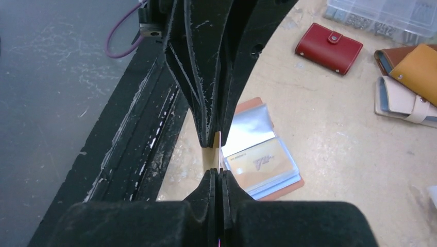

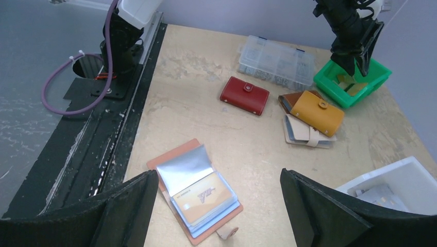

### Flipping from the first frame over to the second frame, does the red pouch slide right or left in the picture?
left

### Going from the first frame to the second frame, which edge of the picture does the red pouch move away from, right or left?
right

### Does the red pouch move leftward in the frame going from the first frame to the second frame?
yes

